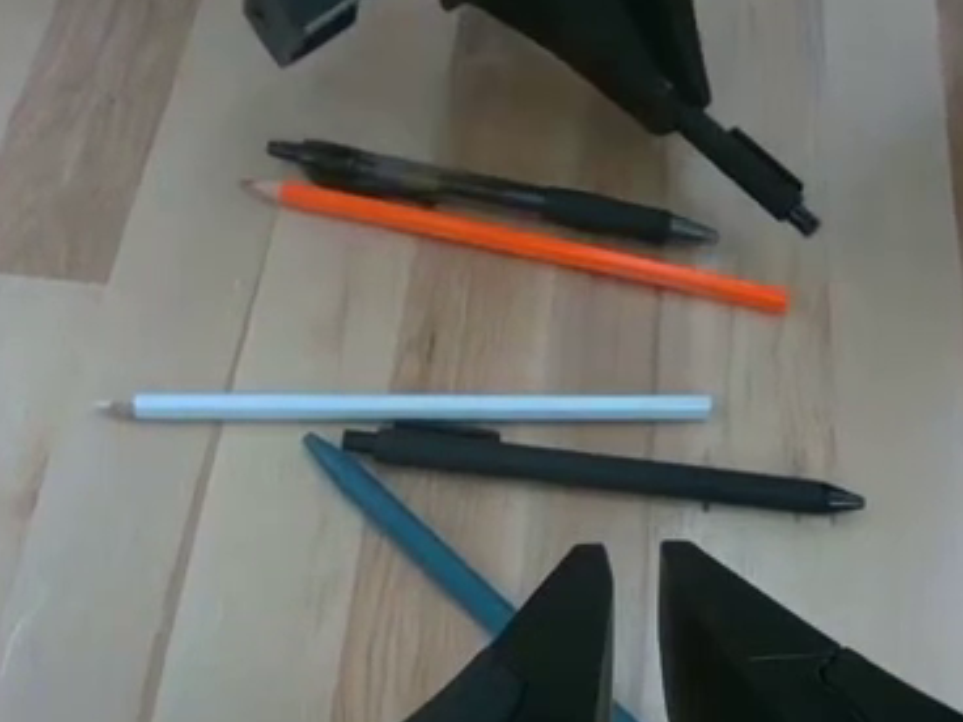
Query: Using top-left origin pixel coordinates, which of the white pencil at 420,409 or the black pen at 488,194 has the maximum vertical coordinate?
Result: The white pencil.
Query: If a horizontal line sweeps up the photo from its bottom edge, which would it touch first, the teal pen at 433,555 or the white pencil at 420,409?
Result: The teal pen.
